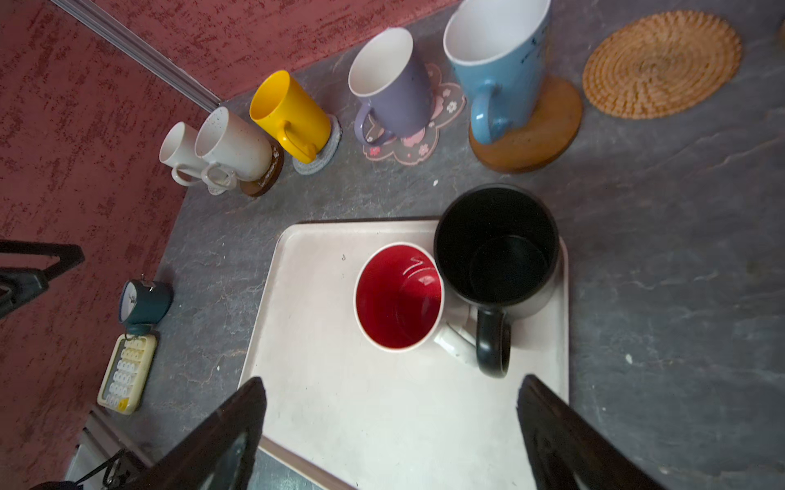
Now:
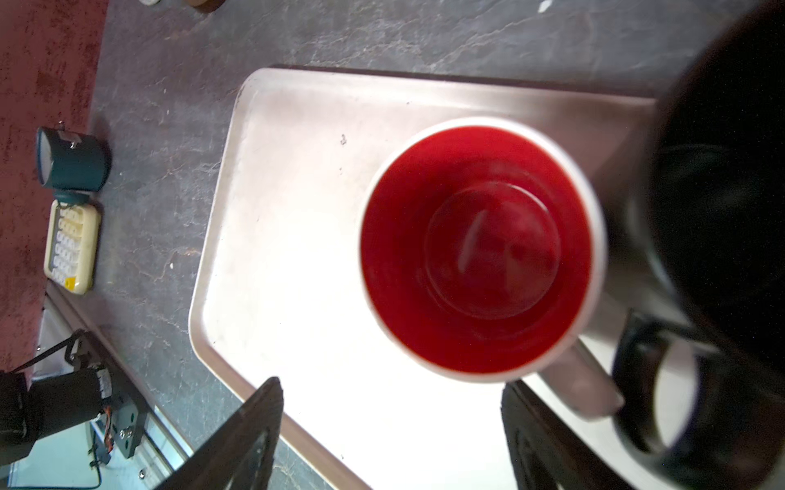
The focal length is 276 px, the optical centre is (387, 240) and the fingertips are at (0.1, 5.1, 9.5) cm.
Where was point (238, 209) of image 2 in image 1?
[276, 312]
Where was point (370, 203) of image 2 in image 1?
[358, 287]
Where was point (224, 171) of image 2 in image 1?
[267, 288]
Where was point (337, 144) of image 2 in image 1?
[340, 260]
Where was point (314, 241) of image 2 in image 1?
[328, 321]
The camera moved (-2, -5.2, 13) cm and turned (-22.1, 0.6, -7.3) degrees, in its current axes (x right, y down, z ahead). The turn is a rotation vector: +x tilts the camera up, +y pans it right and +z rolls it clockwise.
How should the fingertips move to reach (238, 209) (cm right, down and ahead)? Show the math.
Match in image 1: (276, 312)
Lens distortion: small
Without the rotation = (276, 312) rotated by (22.1, -0.6, 7.3) degrees = (273, 189)
Shift in x = 273 - 238 = 35 px
Pixels from centre = 273 - 387 = -114 px
Depth = (focal length × move right - pixels from centre × move ahead) / shift = (276 × (-2) - (-114) × 13) / 35 = (-552 - (-1482)) / 35 = 930 / 35 = 26.6 cm
Right of the camera ≈ -14.3 cm
Down from the camera ≈ -2.8 cm
From the fingertips = (right, down, depth) - fingertips = (-14.3, -2.8, 26.6) - (0.1, 5.1, 9.5) = (-14.4, -7.9, 17.1) cm
Between the fingers? no
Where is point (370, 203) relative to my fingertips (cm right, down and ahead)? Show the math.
Match in image 1: (358, 287)
Lens distortion: small, but non-square pixels can throw off triangulation
Depth by eye ≈ 11.3 cm
Right of the camera = (x - centre x) × depth / focal length = (370 - 387) × 11.3 / 276 = -0.7 cm
Down from the camera = (y - centre y) × depth / focal length = (203 - 240) × 11.3 / 276 = -1.5 cm
From the fingertips = (right, down, depth) - fingertips = (-0.7, -1.5, 11.3) - (0.1, 5.1, 9.5) = (-0.8, -6.6, 1.8) cm
Between the fingers? no
